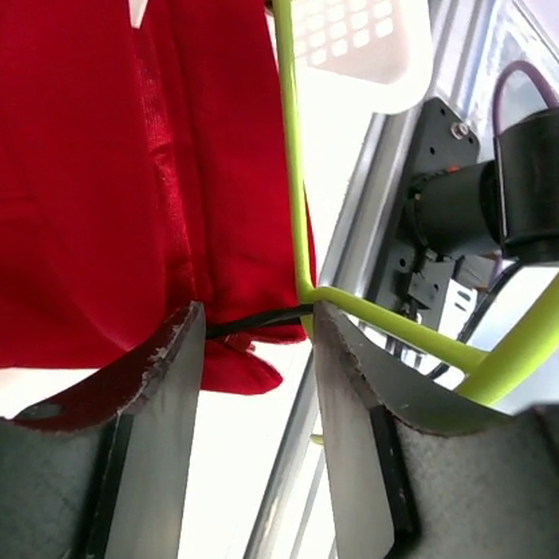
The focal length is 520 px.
Q: Within 3 centimetres, is the end effector aimed at the white basket near <363, 25>?
A: Nope
Q: How far does the camera sit from the white basket near <363, 25>?
A: About 28.0 centimetres
